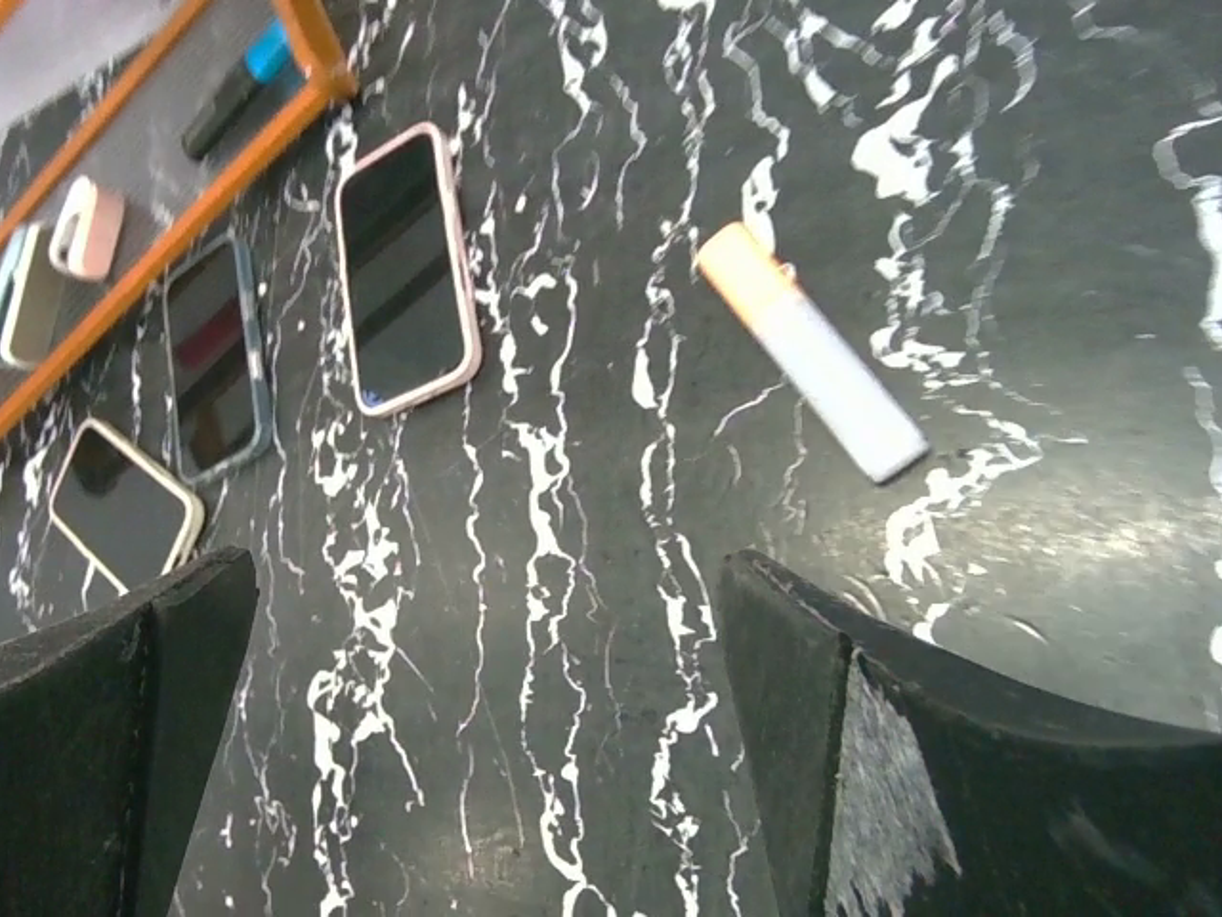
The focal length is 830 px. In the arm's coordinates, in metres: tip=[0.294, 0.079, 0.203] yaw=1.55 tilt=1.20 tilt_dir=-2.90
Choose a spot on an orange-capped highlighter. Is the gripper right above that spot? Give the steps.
Orange-capped highlighter: at (858, 409)
Going straight down, the gripper lands at: (787, 618)
Gap right in the picture ≈ 0.036 m
Gap up in the picture ≈ 0.071 m
Picture right, in the arm's axes = (cos(yaw), sin(yaw)) = (cos(1.55), sin(1.55)) = (0.021, 1.000)
Picture up, in the arm's axes = (-sin(yaw), cos(yaw)) = (-1.000, 0.021)
Move = gap right × picture right + gap up × picture up = 0.036 × (0.021, 1.000) + 0.071 × (-1.000, 0.021) = (-0.070, 0.037) m
Target = tip + move = (0.294, 0.079) + (-0.070, 0.037) = (0.224, 0.116) m
Length of the move = √((-0.070)² + 0.037²) = 0.079 m
Lined up (within 0.02 m)? 0.079 ≥ 0.02, so no
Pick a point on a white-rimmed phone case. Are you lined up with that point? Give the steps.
White-rimmed phone case: at (424, 132)
Going straight down, the gripper lands at: (787, 618)
Gap right in the picture ≈ -0.163 m
Gap up in the picture ≈ 0.260 m
Picture right, in the arm's axes = (cos(yaw), sin(yaw)) = (cos(1.55), sin(1.55)) = (0.021, 1.000)
Picture up, in the arm's axes = (-sin(yaw), cos(yaw)) = (-1.000, 0.021)
Move = gap right × picture right + gap up × picture up = -0.163 × (0.021, 1.000) + 0.260 × (-1.000, 0.021) = (-0.263, -0.158) m
Target = tip + move = (0.294, 0.079) + (-0.263, -0.158) = (0.031, -0.079) m
Length of the move = √((-0.263)² + (-0.158)²) = 0.307 m
Lined up (within 0.02 m)? 0.307 ≥ 0.02, so no
